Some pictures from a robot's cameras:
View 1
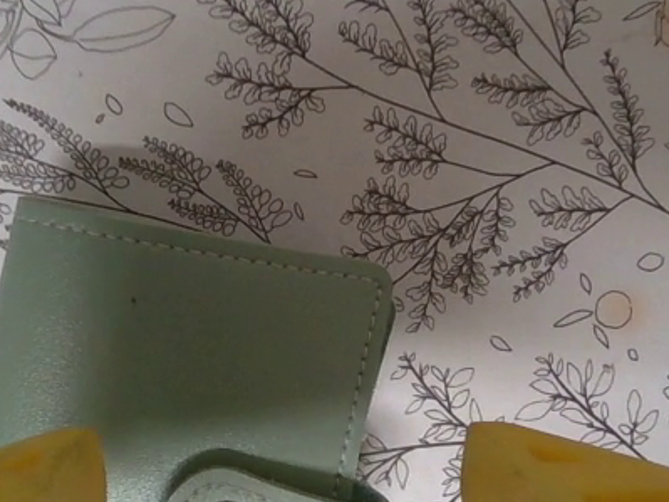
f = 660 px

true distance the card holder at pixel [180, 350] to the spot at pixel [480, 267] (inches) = 3
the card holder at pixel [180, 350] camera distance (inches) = 4
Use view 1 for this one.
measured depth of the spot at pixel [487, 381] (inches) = 6
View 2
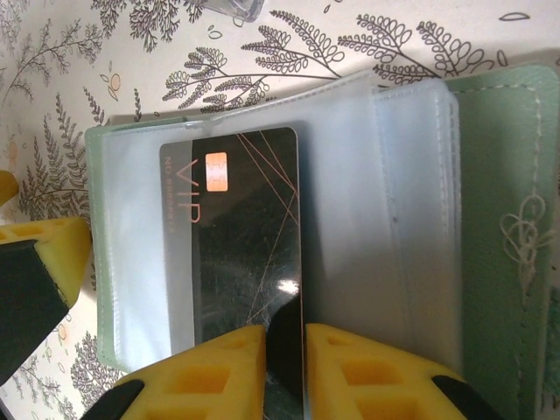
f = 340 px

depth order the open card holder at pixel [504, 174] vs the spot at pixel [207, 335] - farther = spot at pixel [207, 335]
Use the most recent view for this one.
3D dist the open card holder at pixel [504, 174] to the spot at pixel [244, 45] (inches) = 3
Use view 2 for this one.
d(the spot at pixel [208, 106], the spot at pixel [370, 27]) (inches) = 2
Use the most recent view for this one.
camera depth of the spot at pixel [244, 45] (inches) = 4
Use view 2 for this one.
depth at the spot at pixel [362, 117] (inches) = 3
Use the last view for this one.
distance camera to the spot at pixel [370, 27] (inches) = 3
